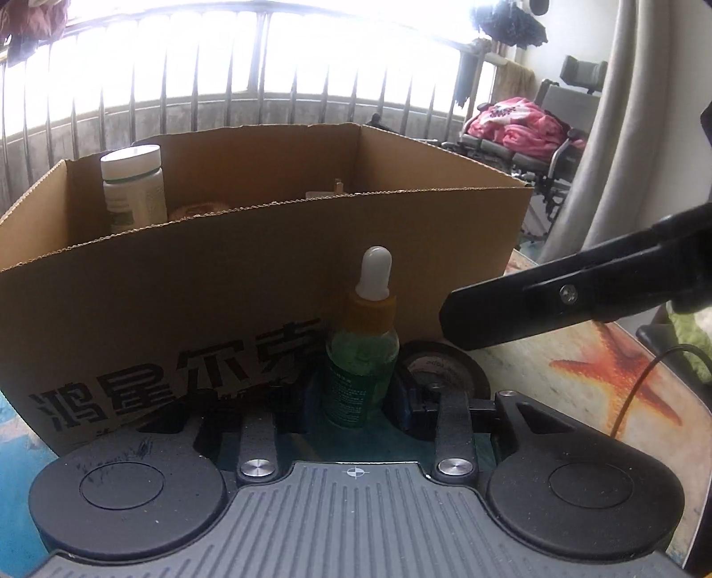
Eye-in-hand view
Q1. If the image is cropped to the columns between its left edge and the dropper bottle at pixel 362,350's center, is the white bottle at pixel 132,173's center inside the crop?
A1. Yes

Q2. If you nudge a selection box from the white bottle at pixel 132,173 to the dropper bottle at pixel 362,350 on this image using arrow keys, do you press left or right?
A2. Right

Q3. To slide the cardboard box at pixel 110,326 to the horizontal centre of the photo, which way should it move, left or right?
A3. Right

